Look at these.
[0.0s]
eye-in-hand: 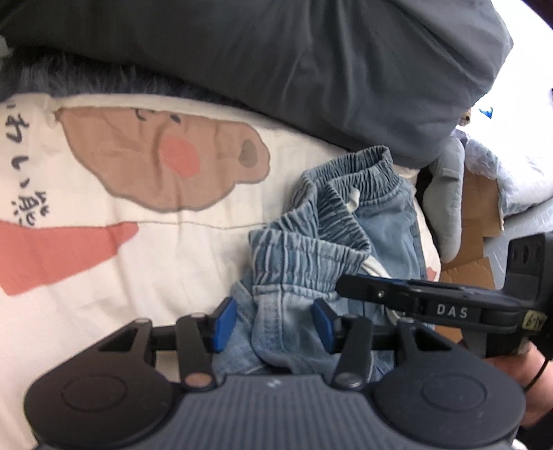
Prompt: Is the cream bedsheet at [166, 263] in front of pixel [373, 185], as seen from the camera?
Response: Yes

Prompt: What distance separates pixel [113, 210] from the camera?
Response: Approximately 132 mm

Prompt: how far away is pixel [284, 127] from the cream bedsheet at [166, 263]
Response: Approximately 228 mm

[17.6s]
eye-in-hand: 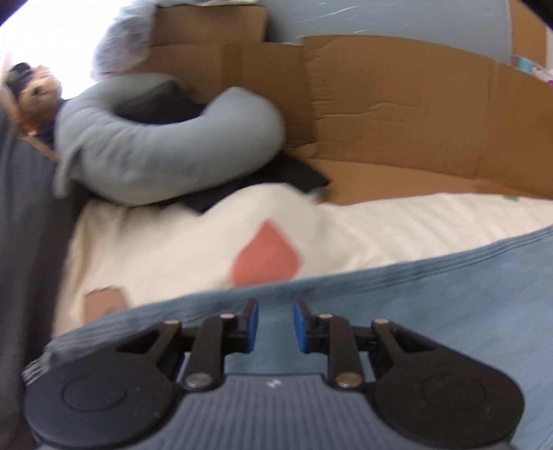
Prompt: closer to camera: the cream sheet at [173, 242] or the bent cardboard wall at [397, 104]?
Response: The cream sheet

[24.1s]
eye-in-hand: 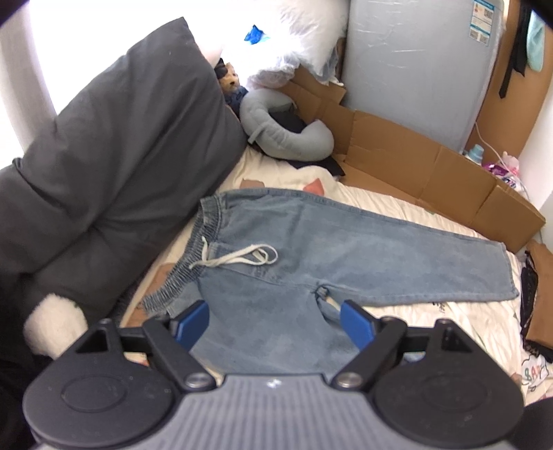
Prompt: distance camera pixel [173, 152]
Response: Approximately 534 mm

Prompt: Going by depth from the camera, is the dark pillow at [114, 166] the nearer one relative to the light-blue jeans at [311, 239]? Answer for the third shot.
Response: Yes

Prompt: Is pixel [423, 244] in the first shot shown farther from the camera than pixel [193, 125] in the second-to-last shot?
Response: Yes

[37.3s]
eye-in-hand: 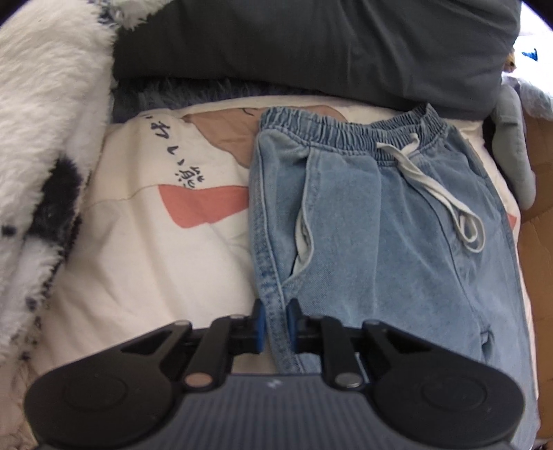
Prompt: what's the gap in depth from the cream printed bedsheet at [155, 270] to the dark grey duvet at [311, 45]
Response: Approximately 81 mm

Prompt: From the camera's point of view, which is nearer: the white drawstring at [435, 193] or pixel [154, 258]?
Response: Pixel [154, 258]

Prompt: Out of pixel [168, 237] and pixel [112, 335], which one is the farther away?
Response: Pixel [168, 237]

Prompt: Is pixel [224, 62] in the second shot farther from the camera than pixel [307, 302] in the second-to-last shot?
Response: No

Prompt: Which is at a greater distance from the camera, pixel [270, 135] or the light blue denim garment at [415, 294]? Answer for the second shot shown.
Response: Pixel [270, 135]

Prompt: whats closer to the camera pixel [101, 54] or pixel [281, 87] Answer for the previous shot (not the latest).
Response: Pixel [101, 54]

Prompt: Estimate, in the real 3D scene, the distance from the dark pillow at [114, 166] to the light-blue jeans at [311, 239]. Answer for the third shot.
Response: Approximately 489 mm

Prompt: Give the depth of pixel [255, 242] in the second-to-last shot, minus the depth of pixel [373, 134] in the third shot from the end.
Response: 219 mm

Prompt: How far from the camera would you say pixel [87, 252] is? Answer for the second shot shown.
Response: Approximately 234 mm

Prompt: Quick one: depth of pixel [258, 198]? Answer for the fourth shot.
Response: Approximately 195 mm

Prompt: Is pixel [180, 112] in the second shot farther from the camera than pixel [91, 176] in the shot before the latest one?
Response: No

